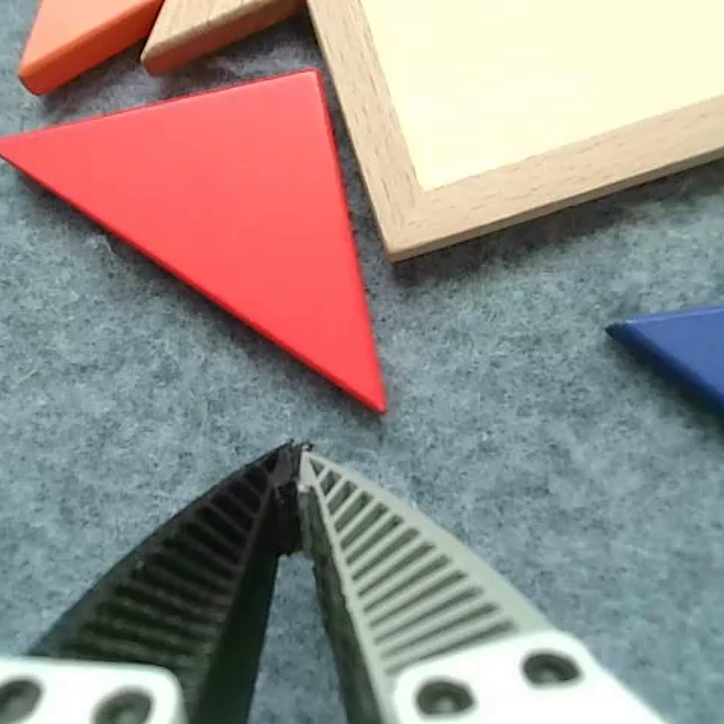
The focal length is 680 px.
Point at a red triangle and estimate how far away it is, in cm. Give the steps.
Pixel: (218, 182)
Edges: (185, 279), (320, 78)
Size in the image = √((320 - 185)² + (279 - 78)²) = 242 px
True size ≈ 4.6 cm
Distance from the camera = focal length × true size / size in the image = 680 × 4.6 / 242 = 12.9 cm
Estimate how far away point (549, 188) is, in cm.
12.6
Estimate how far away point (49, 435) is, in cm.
14.0
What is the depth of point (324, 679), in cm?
13.2
